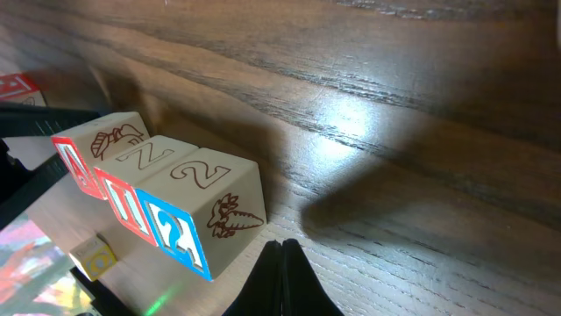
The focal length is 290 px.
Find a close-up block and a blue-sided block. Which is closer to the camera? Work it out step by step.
Close-up block: at (88, 143), depth ≈ 11.5 cm
Blue-sided block: at (170, 220), depth ≈ 8.7 cm
Compare the depths: 8.7 < 11.5
Answer: blue-sided block
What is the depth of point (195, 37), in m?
0.09
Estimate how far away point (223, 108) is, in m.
0.09
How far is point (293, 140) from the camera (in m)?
0.08
